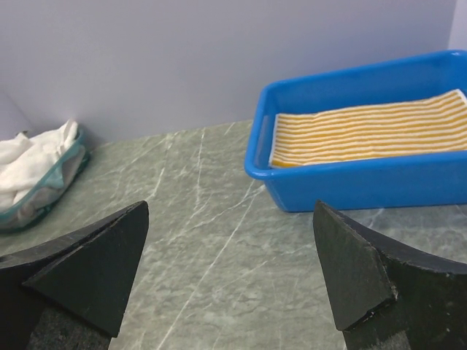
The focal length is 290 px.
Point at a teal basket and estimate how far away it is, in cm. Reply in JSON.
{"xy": [10, 224], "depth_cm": 67.1}
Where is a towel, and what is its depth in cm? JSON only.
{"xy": [26, 158], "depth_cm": 75.1}
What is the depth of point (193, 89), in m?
0.77
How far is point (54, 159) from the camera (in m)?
0.77
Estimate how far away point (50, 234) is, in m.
0.67
